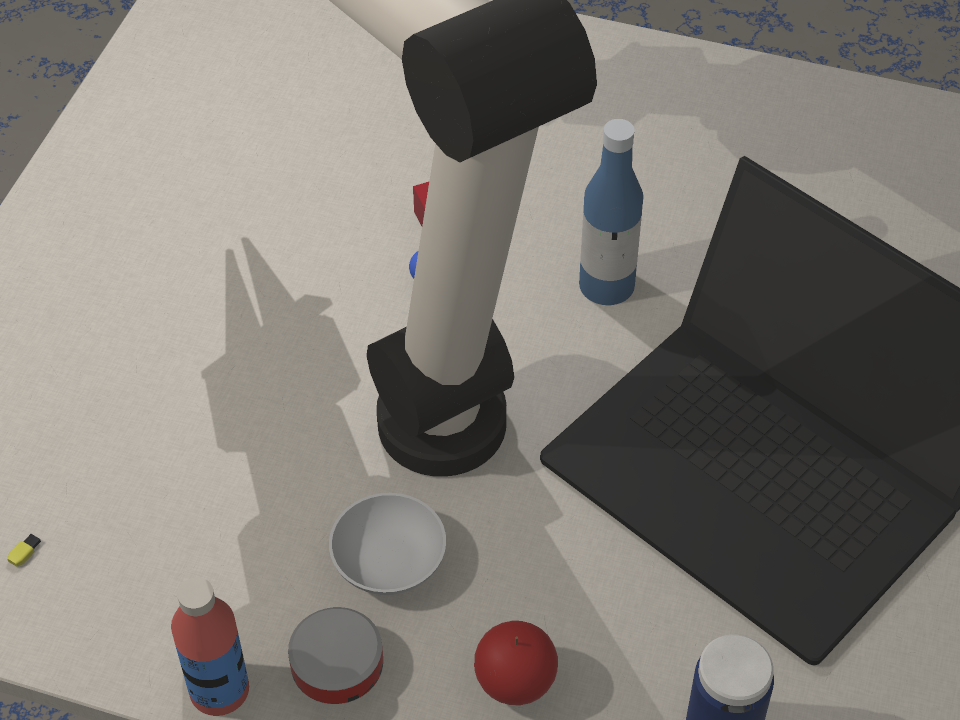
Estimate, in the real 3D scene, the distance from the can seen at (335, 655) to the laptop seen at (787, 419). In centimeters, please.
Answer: approx. 52 cm
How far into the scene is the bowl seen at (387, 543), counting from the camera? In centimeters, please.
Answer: approx. 173 cm
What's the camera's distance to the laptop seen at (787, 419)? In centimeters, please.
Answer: approx. 181 cm
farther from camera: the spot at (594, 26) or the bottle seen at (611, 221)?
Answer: the spot at (594, 26)
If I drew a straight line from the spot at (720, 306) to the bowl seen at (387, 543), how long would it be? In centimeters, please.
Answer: approx. 42 cm
